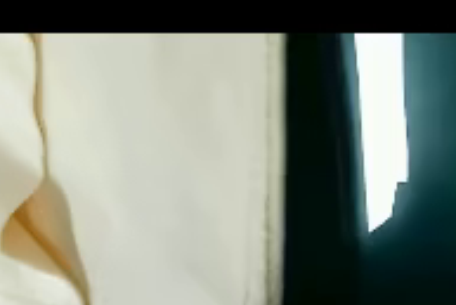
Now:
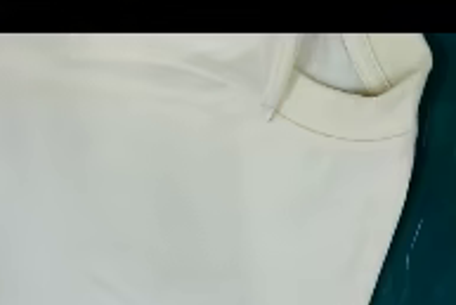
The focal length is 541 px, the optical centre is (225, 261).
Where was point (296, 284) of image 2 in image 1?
out of view
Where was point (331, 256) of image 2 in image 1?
out of view
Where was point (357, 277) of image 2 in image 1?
out of view
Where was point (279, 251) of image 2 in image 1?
out of view
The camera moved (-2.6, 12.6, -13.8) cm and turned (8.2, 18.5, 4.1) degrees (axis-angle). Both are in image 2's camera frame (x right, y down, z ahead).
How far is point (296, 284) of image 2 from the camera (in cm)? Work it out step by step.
Match in image 1: out of view, so can't triangulate
Depth by eye ≈ 34.1 cm
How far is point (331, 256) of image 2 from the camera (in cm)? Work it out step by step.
Match in image 1: out of view, so can't triangulate
Depth by eye ≈ 32.8 cm
